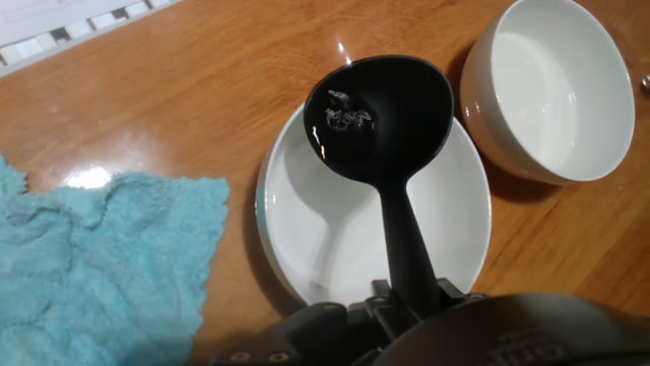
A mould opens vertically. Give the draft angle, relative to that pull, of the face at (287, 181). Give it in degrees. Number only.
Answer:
61
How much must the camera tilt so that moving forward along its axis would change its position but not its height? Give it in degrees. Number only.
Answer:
65
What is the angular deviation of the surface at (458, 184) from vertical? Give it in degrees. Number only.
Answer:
15
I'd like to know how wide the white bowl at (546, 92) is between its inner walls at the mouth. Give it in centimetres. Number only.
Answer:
17.4
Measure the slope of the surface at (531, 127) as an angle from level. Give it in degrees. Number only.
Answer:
2
